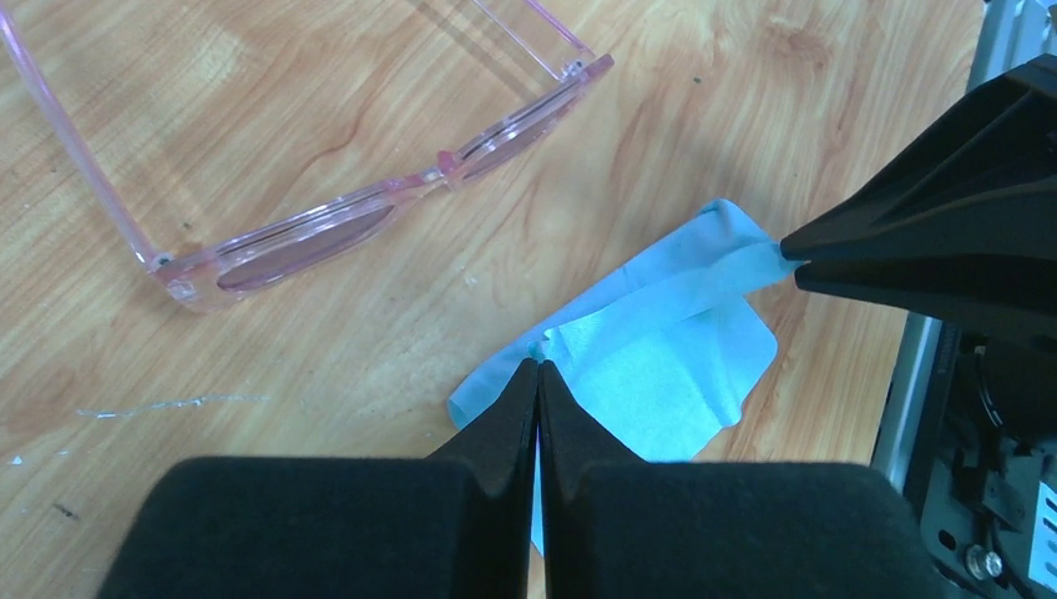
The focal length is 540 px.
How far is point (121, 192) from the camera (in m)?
0.152
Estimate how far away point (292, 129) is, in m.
0.174
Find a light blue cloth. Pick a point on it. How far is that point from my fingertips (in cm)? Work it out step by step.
Where the fingertips would meet: at (535, 372), depth ≈ 14.9 cm
Light blue cloth: at (658, 343), depth ≈ 20.3 cm
Forward = object depth - fingertip depth = 20.3 - 14.9 = 5.4 cm
Right of the fingertips ≈ 4.6 cm
Down from the fingertips ≈ -0.4 cm
Total distance = √(forward² + right² + down²) = √(5.4² + 4.6² + (-0.4)²) = 7.1 cm
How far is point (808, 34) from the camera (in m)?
0.282
